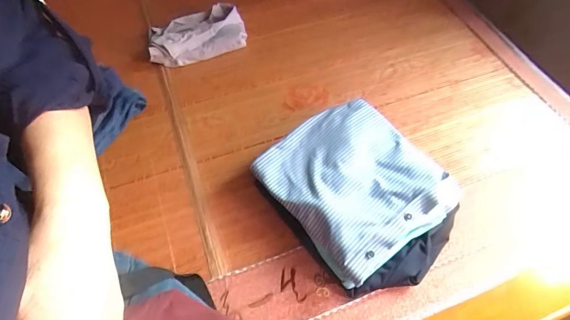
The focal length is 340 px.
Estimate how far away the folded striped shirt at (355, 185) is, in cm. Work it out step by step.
Edge pixels: (299, 124), (431, 267)
Real span ≈ 29.8 cm
Apparent span = √((431 − 299)² + (267 − 124)²) = 195 px
Depth = focal length × real span ÷ apparent span = 340 × 29.8 ÷ 195 = 52.0 cm
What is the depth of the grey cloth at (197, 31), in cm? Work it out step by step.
Edge pixels: (148, 53), (243, 21)
Real span ≈ 21.8 cm
Apparent span = √((243 − 148)² + (53 − 21)²) = 100 px
Depth = focal length × real span ÷ apparent span = 340 × 21.8 ÷ 100 = 74.1 cm
